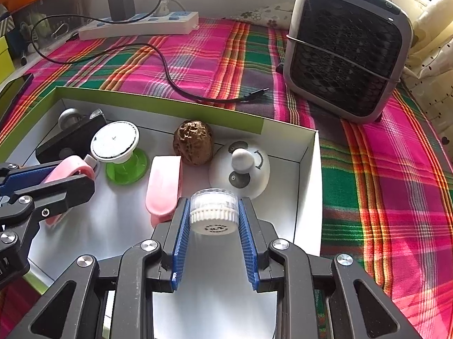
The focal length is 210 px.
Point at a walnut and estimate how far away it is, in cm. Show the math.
Position in the image: (193, 140)
Edges: (193, 120), (193, 165)
Size in pixels = 165 - 120 = 45 px
Physical size ≈ 2.9 cm
Depth = focal length × physical size / size in pixels = 210 × 2.9 / 45 = 13.5 cm
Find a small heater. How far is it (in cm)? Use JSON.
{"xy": [349, 38], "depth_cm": 13.6}
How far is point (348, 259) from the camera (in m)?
0.062
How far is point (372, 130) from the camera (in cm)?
18.5
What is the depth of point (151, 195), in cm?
11.1
